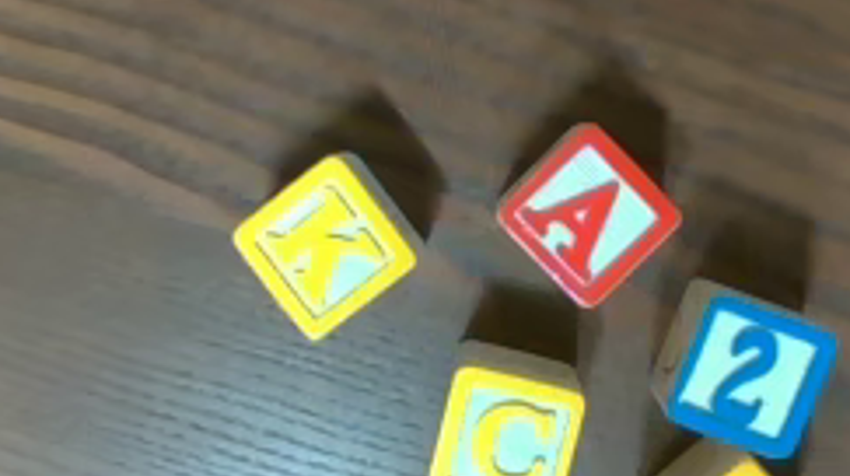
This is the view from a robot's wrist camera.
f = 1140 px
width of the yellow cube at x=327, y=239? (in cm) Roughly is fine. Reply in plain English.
To fit around the yellow cube at x=327, y=239, the fingers should spread 3cm.
